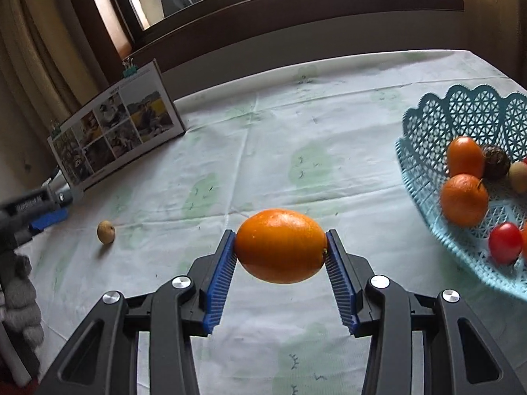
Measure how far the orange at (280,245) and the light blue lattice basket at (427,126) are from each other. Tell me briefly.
Looks like 17.0 centimetres.
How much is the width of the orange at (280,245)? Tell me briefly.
4.1 centimetres wide.
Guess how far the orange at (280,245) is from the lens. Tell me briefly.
Around 10.1 centimetres.
